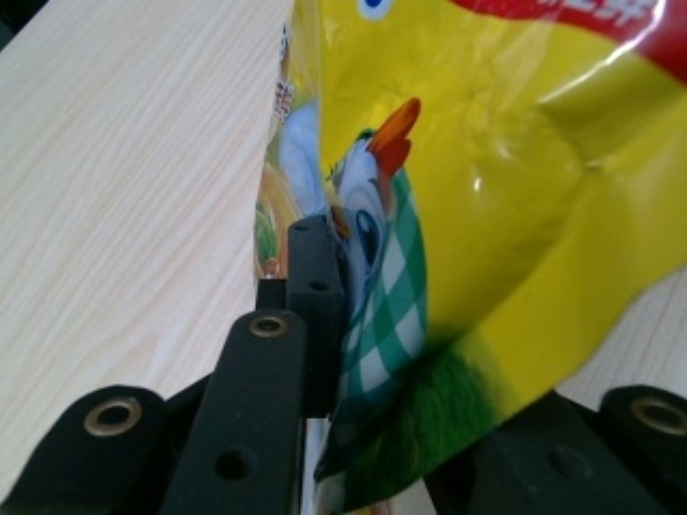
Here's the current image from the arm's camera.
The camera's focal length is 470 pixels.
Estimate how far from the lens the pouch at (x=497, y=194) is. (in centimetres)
Maybe 5.2 centimetres.

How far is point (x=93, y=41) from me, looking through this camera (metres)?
Around 0.347 metres.

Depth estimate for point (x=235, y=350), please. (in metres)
Looks like 0.071 metres.

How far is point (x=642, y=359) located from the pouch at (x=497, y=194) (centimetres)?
About 11.9 centimetres apart.

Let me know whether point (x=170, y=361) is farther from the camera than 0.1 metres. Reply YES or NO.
YES

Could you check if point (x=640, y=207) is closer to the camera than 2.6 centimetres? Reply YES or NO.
NO

